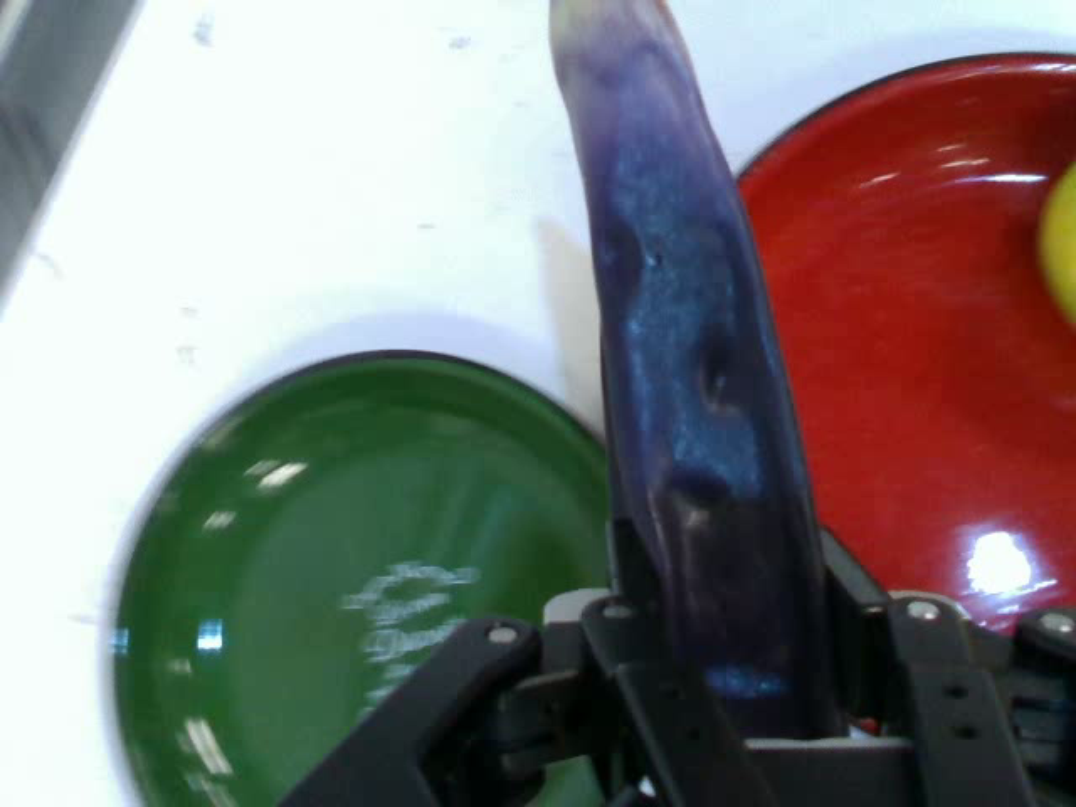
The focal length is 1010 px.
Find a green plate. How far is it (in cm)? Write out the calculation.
Location: (390, 496)
Edge pixels: (116, 697), (554, 405)
Size in pixels = √((554 - 116)² + (697 - 405)²) = 526 px
Actual size ≈ 21.4 cm
Distance from the camera = focal length × actual size / size in pixels = 1010 × 21.4 / 526 = 41.1 cm
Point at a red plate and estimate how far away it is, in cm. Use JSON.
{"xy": [895, 205], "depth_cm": 38.4}
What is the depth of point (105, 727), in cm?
42.1
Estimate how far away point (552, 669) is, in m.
0.135
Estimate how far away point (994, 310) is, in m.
0.373
